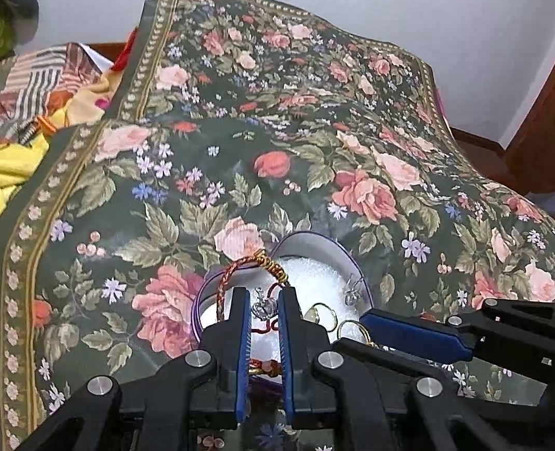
Which of pixel column 419, row 246 and pixel column 161, row 362 is at the greater distance from the camera? Return JSON. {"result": "pixel column 419, row 246"}
Between pixel column 269, row 265 and pixel column 148, row 240, how much farther out is the latter? Use cm. Return JSON. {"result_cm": 2.8}
Find the depth of pixel column 17, row 328. Use cm. Return JSON. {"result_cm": 14.2}
distance from camera to pixel column 264, row 239? Use cm. Return JSON. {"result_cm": 21.6}
